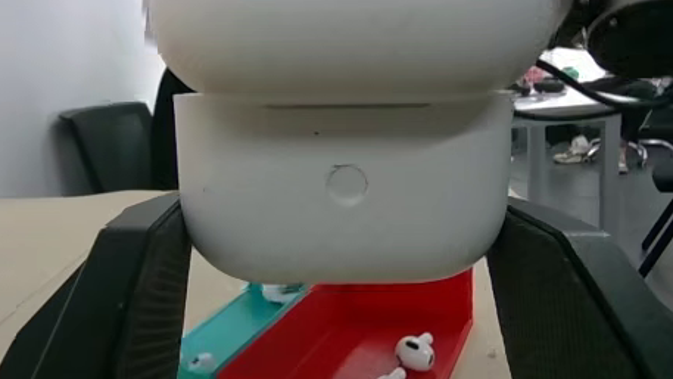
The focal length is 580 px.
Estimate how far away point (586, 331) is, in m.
0.066
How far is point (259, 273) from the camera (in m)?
0.092
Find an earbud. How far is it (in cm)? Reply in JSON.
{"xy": [414, 353], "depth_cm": 31.3}
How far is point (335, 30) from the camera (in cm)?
7.1
